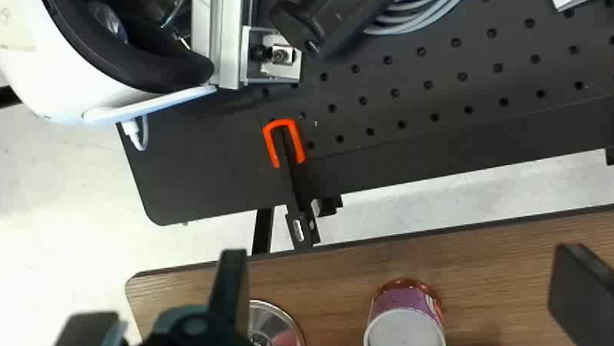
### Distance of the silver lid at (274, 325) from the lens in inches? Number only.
20.9

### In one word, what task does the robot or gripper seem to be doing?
Grasping

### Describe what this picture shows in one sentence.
A view from above shows a black perforated surface holding a white device, cables and metal parts, with an orange U-shaped piece near its edge, next to a wooden surface with a purple and red can and a round silver object, and dark gripper parts at the bottom and right of the view.

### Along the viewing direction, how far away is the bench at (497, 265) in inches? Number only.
18.8

